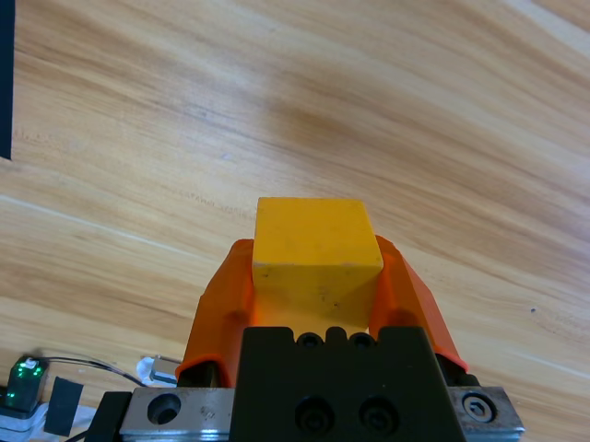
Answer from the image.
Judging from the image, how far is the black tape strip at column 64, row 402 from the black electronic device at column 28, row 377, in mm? 56 mm
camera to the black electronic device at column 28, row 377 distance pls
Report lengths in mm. 303 mm
